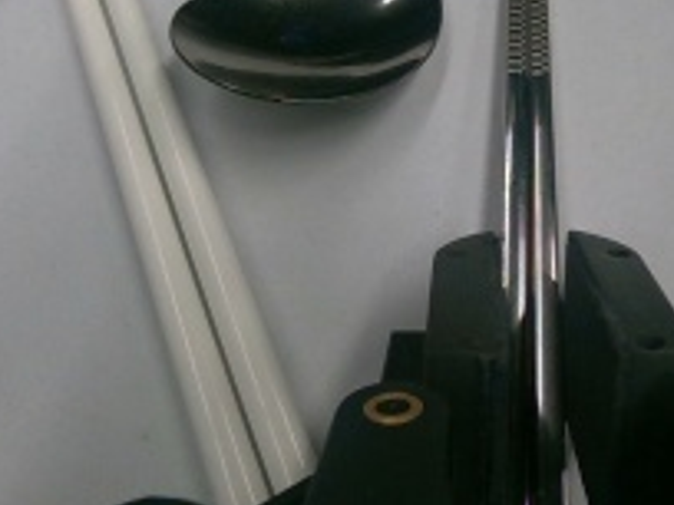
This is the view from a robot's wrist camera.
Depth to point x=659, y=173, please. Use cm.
The camera depth at point x=659, y=173 is 11.8 centimeters.

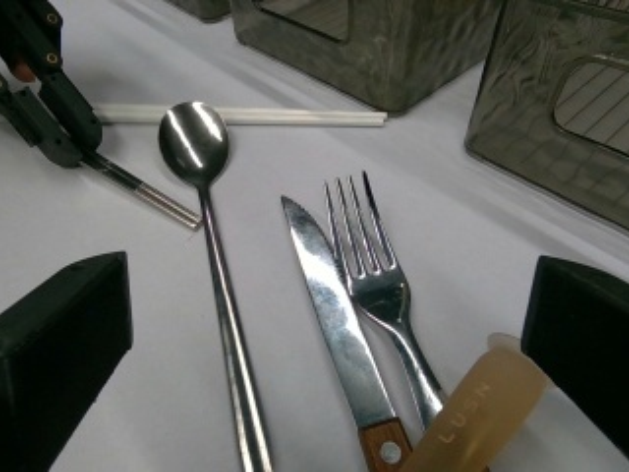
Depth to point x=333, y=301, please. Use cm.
The camera depth at point x=333, y=301 is 16.2 centimeters.

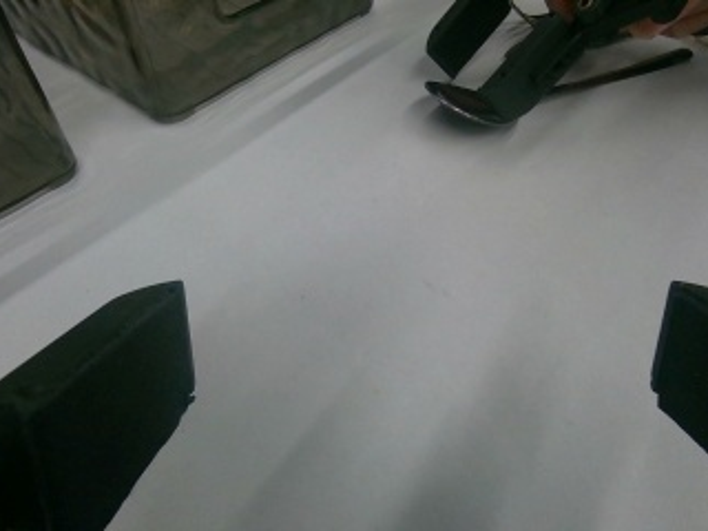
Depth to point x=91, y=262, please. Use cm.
The camera depth at point x=91, y=262 is 16.0 centimeters.

